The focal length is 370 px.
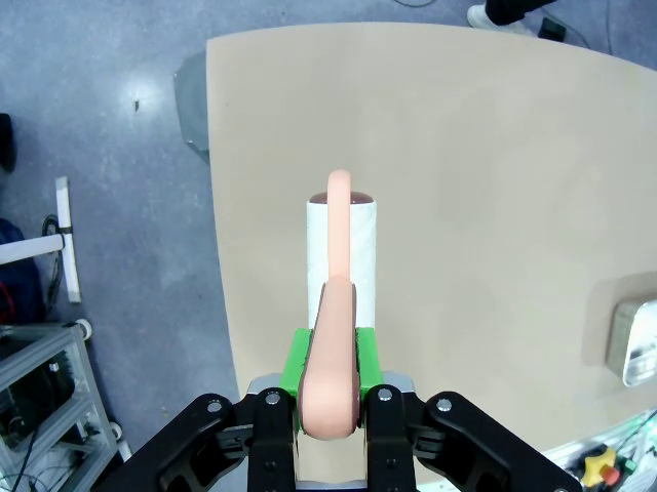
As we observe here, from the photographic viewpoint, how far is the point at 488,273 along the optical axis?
0.411 metres

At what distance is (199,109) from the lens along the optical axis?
1.031m

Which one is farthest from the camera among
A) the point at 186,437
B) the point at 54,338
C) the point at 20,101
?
the point at 20,101

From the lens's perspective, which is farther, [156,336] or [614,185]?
[156,336]

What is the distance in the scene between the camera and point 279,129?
38.3 cm

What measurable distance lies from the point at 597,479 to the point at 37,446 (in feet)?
5.319

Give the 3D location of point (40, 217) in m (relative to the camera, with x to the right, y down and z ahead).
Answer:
(-1.210, -0.144, 1.241)

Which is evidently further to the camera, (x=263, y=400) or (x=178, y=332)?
(x=178, y=332)

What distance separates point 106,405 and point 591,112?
1877 mm

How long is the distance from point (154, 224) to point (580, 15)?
202.5 centimetres

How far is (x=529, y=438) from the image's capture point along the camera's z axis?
0.447 m

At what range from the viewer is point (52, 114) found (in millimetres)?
1186

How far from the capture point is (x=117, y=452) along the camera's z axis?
4.382ft

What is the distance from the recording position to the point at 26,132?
1189 mm

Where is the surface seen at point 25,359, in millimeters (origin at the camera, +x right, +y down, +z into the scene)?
(-935, 332, 847)

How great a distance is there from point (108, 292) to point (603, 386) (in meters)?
1.552

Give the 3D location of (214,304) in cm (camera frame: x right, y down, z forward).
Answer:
(-41.4, 19.4, 131.3)

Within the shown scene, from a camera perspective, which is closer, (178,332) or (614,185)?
(614,185)

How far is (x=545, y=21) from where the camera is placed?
3.732 feet

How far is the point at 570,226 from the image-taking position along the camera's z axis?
0.407 meters

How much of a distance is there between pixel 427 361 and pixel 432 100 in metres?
0.303

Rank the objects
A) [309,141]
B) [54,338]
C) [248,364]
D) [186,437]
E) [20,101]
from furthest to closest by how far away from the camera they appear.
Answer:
[20,101], [54,338], [248,364], [309,141], [186,437]

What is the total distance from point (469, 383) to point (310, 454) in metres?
0.224
